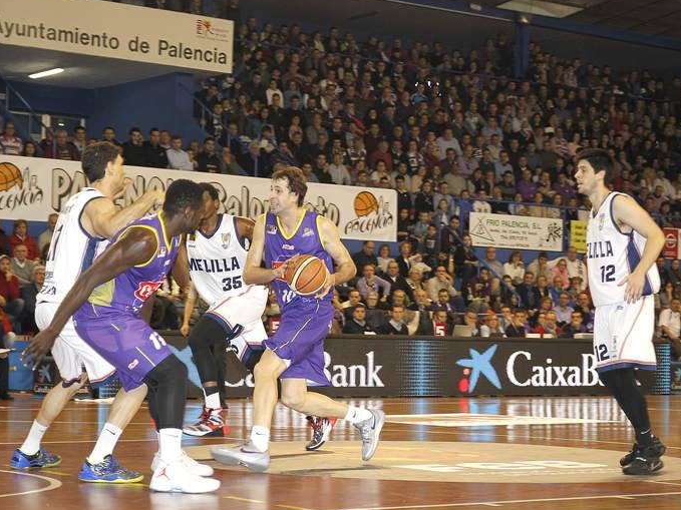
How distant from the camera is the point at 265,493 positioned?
285 inches

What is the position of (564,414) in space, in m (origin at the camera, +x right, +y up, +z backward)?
(2.97, -2.12, -16.25)

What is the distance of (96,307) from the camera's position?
751cm

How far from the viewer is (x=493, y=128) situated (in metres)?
30.8

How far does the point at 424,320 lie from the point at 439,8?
13.8 m

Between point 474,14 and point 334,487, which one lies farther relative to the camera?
point 474,14

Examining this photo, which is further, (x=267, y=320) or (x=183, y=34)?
(x=183, y=34)

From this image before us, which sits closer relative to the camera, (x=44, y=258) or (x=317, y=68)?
(x=44, y=258)

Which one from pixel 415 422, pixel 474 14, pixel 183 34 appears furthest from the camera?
pixel 474 14

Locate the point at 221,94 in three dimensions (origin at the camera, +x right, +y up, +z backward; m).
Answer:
(-2.69, 3.62, -27.41)

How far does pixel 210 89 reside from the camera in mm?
26848

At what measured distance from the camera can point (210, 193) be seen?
10.6m

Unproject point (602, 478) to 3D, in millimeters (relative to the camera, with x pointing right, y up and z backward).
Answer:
(1791, -1531, -8374)

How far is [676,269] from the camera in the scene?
2902cm

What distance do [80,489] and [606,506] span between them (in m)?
3.08

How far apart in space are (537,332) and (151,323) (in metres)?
8.47

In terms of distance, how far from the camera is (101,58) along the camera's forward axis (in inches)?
971

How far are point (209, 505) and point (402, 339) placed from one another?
1400cm

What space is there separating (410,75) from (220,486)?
24788 mm

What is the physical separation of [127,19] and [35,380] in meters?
8.13

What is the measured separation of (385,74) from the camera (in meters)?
31.2

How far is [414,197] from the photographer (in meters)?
26.0

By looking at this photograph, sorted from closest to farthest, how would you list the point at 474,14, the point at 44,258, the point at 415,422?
the point at 415,422 < the point at 44,258 < the point at 474,14
